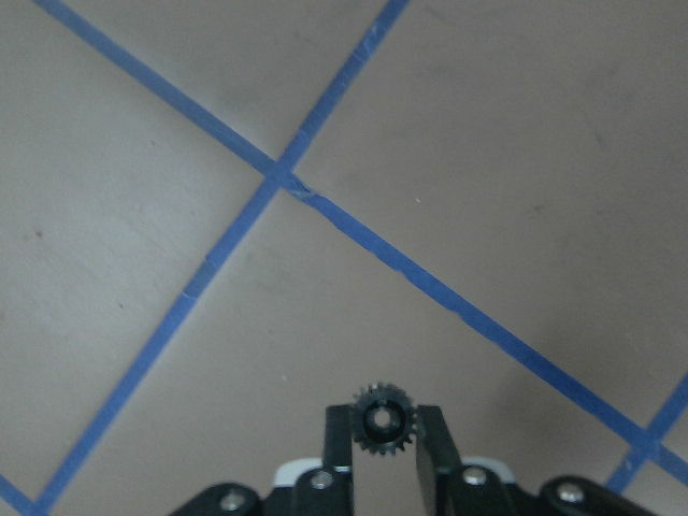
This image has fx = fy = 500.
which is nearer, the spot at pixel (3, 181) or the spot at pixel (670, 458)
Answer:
the spot at pixel (670, 458)
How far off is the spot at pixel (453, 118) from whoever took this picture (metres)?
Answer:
0.272 m
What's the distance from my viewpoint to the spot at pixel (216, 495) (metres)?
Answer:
0.105 m
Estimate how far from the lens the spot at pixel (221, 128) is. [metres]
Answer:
0.284 m
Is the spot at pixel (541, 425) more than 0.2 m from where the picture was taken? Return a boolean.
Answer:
true
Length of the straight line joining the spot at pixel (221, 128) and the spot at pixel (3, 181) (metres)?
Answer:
0.137 m
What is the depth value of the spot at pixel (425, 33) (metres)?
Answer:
0.275 m
